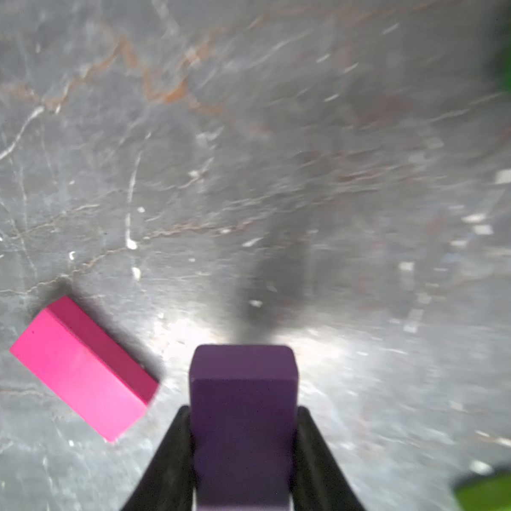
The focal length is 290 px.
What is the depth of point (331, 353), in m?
0.13
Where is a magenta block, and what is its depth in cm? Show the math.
Position in the image: (68, 352)
Edges: (34, 319), (140, 417)
Size in pixels = √((140 - 34)² + (417 - 319)²) = 144 px
Physical size ≈ 5.9 cm
Depth = focal length × physical size / size in pixels = 290 × 5.9 / 144 = 11.9 cm
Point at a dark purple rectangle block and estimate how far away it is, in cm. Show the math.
Position in the image: (242, 378)
Edges: (190, 427), (296, 427)
Size in pixels = 296 - 190 = 106 px
Physical size ≈ 2.9 cm
Depth = focal length × physical size / size in pixels = 290 × 2.9 / 106 = 7.9 cm
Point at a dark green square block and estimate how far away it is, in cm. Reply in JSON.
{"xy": [500, 492], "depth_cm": 13.5}
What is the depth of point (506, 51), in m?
0.10
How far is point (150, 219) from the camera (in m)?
0.12
